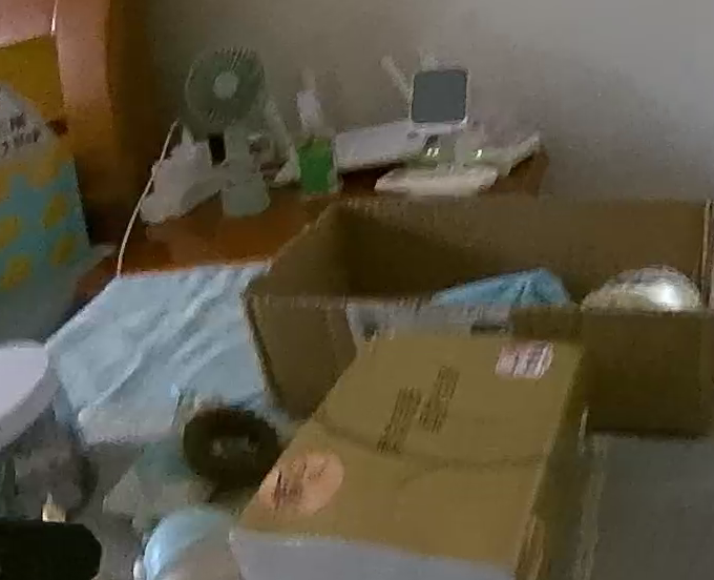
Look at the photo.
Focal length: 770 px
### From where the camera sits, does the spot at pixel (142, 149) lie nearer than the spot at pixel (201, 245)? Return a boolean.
false

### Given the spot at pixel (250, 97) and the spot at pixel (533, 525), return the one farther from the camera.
The spot at pixel (250, 97) is the farther one.

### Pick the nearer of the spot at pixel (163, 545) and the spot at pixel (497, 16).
The spot at pixel (163, 545), I think.

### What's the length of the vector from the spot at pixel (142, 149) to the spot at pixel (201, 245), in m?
The distance is about 0.260 meters.

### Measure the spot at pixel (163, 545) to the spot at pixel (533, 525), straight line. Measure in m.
It's about 0.132 meters.

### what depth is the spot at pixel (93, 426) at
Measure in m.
Close to 0.443 meters.

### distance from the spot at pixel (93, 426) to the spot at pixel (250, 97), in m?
approx 0.565 meters

